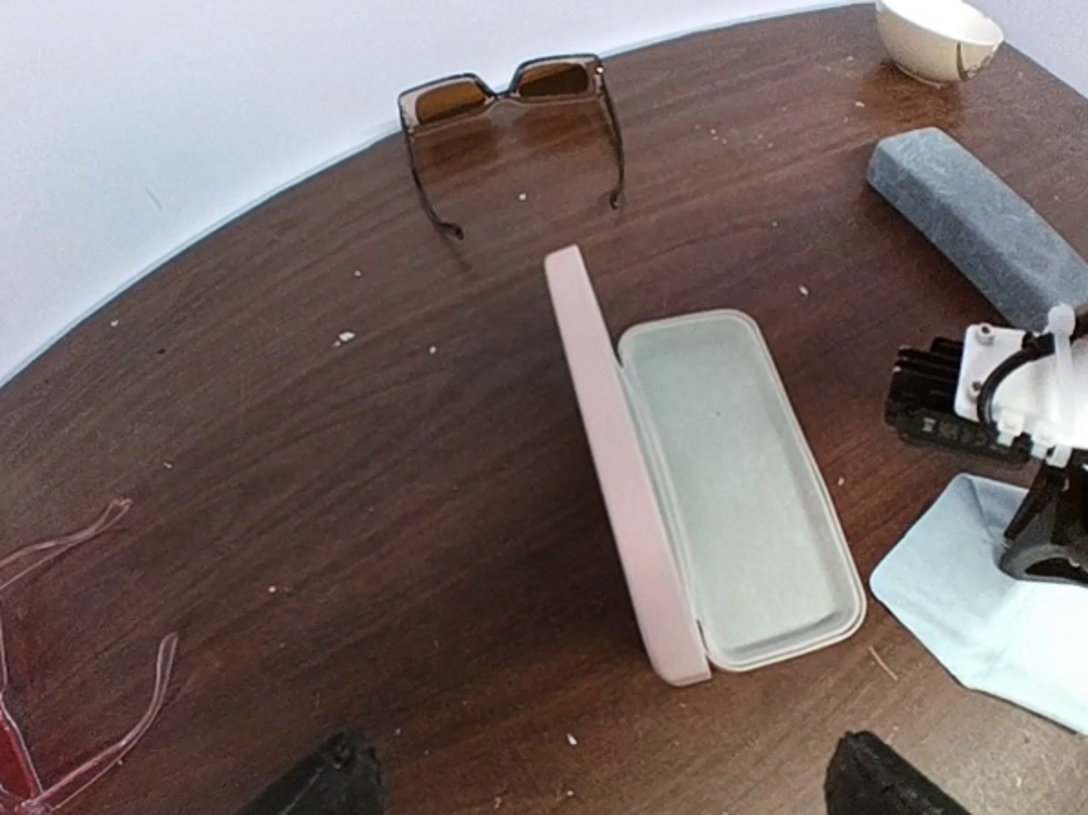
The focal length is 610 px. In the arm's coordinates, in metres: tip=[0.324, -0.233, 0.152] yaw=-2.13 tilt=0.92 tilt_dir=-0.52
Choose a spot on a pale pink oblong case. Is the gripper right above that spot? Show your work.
Pale pink oblong case: at (657, 583)
Where the gripper would land: (622, 765)
Error right in the image ≈ 0.012 m
Error up in the image ≈ 0.051 m
Image right, in the arm's axes = (cos(yaw), sin(yaw)) = (cos(-2.13), sin(-2.13)) = (-0.531, -0.848)
Image up, in the arm's axes = (-sin(yaw), cos(yaw)) = (0.848, -0.531)
Move = error right × image right + error up × image up = 0.012 × (-0.531, -0.848) + 0.051 × (0.848, -0.531) = (0.037, -0.037) m
Target = tip + move = (0.324, -0.233) + (0.037, -0.037) = (0.361, -0.270) m
Length of the move = √(0.037² + (-0.037)²) = 0.052 m
Lined up (within 0.02 m)? 0.052 ≥ 0.02, so no
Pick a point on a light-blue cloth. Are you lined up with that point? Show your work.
Light-blue cloth: at (1045, 646)
Where the gripper would land: (622, 765)
Error right in the image ≈ 0.195 m
Error up in the image ≈ 0.033 m
Image right, in the arm's axes = (cos(yaw), sin(yaw)) = (cos(-2.13), sin(-2.13)) = (-0.531, -0.848)
Image up, in the arm's axes = (-sin(yaw), cos(yaw)) = (0.848, -0.531)
Move = error right × image right + error up × image up = 0.195 × (-0.531, -0.848) + 0.033 × (0.848, -0.531) = (-0.076, -0.183) m
Target = tip + move = (0.324, -0.233) + (-0.076, -0.183) = (0.248, -0.416) m
Length of the move = √((-0.076)² + (-0.183)²) = 0.198 m
Lined up (within 0.02 m)? 0.198 ≥ 0.02, so no
